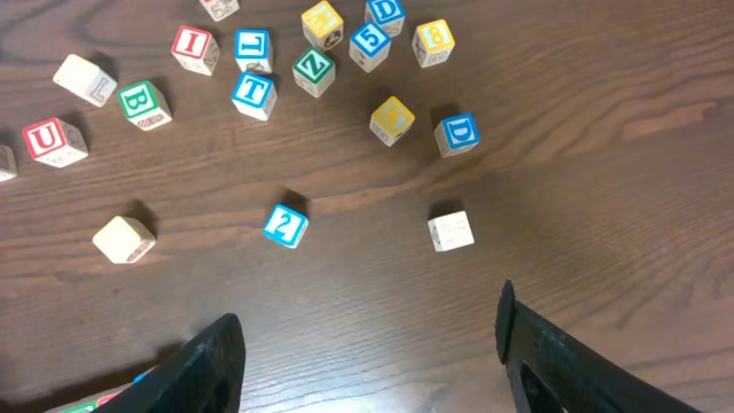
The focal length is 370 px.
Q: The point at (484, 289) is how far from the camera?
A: 0.359 m
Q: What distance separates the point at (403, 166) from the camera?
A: 0.372 m
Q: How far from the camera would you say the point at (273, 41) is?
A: 0.382 m
